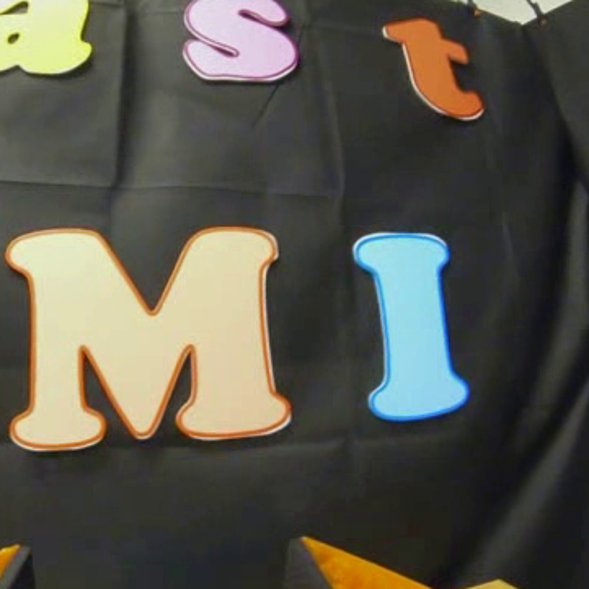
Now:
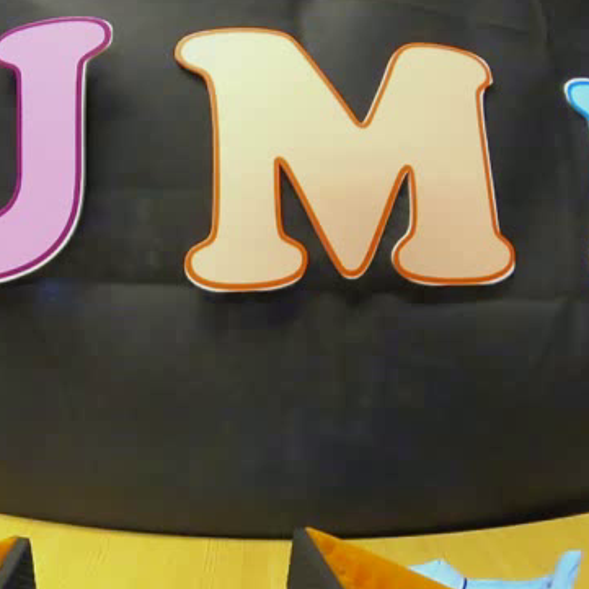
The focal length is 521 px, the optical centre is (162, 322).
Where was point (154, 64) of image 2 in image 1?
out of view
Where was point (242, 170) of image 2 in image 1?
[53, 357]
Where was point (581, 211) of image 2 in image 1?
[361, 360]
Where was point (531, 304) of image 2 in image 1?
[310, 446]
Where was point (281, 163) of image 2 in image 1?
[84, 351]
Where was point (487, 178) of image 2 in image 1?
[264, 347]
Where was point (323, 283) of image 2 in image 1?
[121, 442]
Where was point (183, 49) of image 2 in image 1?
[12, 252]
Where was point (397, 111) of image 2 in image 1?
[184, 297]
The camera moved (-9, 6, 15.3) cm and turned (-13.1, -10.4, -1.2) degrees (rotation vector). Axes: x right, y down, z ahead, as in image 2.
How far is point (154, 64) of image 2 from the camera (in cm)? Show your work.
In image 1: out of view, so can't triangulate
Depth ≈ 46.5 cm
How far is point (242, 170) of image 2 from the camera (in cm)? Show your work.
In image 1: (53, 357)
Lens distortion: too large to triangulate
Depth ≈ 46.1 cm
